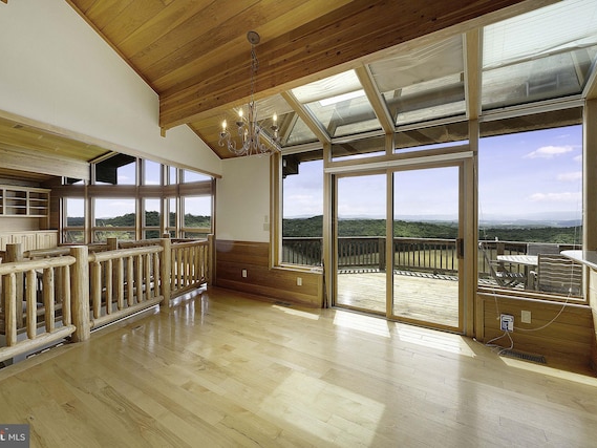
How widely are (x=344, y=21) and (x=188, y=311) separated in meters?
3.74

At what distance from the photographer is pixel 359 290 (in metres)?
4.46

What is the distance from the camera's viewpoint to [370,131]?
3.54 m

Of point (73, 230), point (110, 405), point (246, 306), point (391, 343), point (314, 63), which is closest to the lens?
point (110, 405)

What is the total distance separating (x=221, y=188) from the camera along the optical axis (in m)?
4.86

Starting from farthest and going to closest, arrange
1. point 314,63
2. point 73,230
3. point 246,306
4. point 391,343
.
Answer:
point 73,230
point 246,306
point 391,343
point 314,63

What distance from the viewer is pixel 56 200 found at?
736 cm

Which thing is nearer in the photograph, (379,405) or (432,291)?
(379,405)

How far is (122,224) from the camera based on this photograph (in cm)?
690

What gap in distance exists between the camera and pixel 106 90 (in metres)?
3.08

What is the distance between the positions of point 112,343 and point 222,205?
2.80 m

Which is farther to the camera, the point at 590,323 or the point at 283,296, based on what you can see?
the point at 283,296

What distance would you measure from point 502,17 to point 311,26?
144 centimetres

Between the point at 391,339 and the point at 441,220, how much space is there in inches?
61.1

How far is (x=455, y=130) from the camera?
3.04 m

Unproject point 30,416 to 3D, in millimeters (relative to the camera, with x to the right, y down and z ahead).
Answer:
(-1699, 1218, 1586)

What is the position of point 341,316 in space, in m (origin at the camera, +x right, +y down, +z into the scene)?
(0.58, 1.26, 3.50)

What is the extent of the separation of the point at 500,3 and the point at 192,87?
3.15 metres

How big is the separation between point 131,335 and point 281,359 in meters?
1.73

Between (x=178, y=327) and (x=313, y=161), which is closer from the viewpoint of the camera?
(x=178, y=327)

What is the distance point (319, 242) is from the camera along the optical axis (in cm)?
409

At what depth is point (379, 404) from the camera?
1.80 metres

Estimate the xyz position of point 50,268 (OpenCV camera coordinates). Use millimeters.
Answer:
(-2390, 426, 2415)
